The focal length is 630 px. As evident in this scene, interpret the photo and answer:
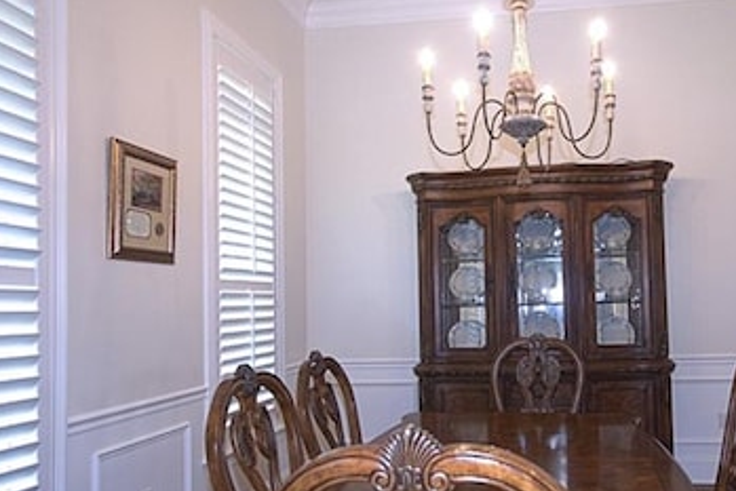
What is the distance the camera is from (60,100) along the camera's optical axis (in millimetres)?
2407

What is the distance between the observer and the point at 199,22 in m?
3.29

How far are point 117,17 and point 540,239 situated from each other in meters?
2.39

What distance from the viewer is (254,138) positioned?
376 centimetres

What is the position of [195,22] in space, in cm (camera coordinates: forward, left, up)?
(326, 78, 106)

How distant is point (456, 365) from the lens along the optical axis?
369 cm

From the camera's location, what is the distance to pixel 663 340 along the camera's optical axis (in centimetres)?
338

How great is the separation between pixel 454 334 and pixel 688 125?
2.01 metres

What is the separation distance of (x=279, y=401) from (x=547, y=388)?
122 cm

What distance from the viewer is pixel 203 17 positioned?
10.9 feet

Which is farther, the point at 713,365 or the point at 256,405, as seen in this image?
the point at 713,365

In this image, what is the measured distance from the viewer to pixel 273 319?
386 cm

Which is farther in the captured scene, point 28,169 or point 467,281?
point 467,281

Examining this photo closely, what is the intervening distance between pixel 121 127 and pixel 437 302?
1919mm

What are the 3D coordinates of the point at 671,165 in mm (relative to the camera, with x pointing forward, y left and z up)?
(3473, -1796, 480)

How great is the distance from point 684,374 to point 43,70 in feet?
11.7

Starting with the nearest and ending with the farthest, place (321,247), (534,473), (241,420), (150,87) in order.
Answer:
(534,473)
(241,420)
(150,87)
(321,247)

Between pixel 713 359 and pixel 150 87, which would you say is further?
pixel 713 359

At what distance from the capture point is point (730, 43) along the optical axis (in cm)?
370

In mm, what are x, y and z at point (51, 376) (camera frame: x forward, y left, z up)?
(2308, 1017, -440)

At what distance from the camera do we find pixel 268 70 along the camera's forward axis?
3986 mm

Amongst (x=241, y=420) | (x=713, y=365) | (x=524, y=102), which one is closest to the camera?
(x=241, y=420)

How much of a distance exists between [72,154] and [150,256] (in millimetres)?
527
